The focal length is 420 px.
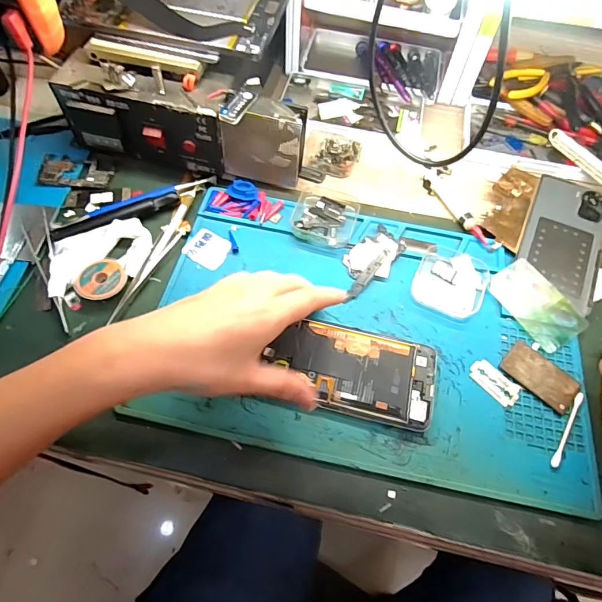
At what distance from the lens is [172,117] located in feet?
1.295

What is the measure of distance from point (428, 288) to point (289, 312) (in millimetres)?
166

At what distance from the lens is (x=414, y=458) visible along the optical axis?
32.4 centimetres

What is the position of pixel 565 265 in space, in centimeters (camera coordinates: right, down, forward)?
(26.2, -3.5, 41.3)

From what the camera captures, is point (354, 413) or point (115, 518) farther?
point (115, 518)

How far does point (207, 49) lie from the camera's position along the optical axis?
0.392 meters

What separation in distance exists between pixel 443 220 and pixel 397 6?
0.258 m

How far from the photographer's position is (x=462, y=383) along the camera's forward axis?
0.357m

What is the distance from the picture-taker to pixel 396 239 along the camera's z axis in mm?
423

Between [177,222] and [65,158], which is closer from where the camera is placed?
[177,222]

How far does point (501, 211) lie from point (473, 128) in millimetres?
142

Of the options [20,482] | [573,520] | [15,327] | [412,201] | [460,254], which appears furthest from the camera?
[20,482]

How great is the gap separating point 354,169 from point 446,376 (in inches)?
10.08

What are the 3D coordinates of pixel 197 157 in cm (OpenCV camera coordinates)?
(-10.7, -14.8, 43.2)

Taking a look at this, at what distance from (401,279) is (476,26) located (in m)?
0.306

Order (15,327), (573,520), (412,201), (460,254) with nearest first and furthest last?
1. (573,520)
2. (15,327)
3. (460,254)
4. (412,201)

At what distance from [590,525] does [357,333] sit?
0.224m

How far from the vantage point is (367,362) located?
1.159 ft

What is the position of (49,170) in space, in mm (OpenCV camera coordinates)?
(-271, -140, 449)

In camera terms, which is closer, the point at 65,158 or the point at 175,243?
the point at 175,243

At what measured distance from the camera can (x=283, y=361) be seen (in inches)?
13.82

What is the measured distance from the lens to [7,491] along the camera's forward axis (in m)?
0.929

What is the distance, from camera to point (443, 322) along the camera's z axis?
15.19 inches
